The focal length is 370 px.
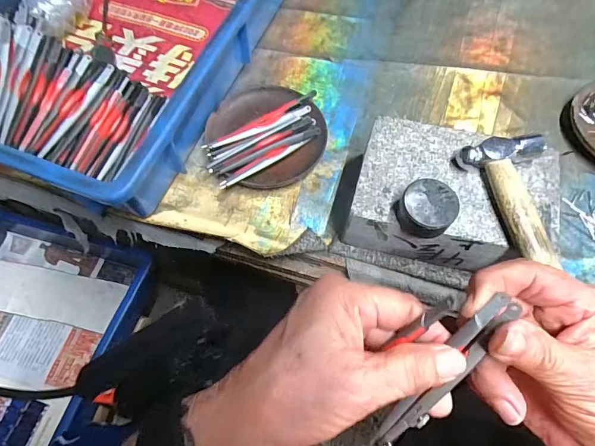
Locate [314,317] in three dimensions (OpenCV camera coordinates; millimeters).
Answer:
(8, 44, 173)

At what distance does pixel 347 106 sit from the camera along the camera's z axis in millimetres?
386

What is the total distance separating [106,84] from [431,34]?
351 mm

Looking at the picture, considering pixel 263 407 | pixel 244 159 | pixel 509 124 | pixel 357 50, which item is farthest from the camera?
pixel 357 50

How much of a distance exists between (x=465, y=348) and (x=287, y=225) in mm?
188

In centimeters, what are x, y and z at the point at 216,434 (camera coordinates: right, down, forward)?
(-3.4, 8.8, 15.5)

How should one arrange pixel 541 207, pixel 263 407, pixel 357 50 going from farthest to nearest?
1. pixel 357 50
2. pixel 541 207
3. pixel 263 407

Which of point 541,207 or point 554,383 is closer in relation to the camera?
point 554,383

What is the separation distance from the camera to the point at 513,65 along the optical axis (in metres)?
0.407

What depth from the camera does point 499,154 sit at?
27.5 cm

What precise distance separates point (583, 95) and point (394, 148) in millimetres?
234

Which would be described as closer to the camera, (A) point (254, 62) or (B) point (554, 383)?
(B) point (554, 383)

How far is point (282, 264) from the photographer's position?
34.0cm

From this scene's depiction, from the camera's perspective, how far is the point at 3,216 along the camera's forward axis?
0.544 metres

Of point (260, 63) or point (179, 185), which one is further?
point (260, 63)

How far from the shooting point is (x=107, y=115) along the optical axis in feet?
1.056

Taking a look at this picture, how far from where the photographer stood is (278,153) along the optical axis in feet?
1.144

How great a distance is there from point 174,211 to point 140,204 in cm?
2.9

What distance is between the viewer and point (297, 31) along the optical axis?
0.434m

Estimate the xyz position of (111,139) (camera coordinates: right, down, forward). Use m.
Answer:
(-0.162, -0.073, 0.325)

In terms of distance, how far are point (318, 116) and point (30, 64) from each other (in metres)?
0.246

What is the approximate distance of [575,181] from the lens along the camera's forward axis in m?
0.350

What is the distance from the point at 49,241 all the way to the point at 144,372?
0.485 meters
